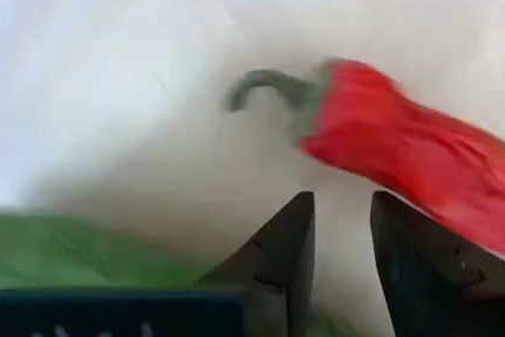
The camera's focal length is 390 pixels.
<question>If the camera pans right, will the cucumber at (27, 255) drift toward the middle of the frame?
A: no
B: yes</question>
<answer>A: no</answer>
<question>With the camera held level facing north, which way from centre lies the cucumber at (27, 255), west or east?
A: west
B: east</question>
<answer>A: west</answer>
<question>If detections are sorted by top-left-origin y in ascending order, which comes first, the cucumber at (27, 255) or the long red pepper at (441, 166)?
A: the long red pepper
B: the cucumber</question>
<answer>A: the long red pepper</answer>
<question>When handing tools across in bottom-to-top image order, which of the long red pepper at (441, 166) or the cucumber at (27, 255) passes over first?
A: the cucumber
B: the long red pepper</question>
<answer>A: the cucumber</answer>
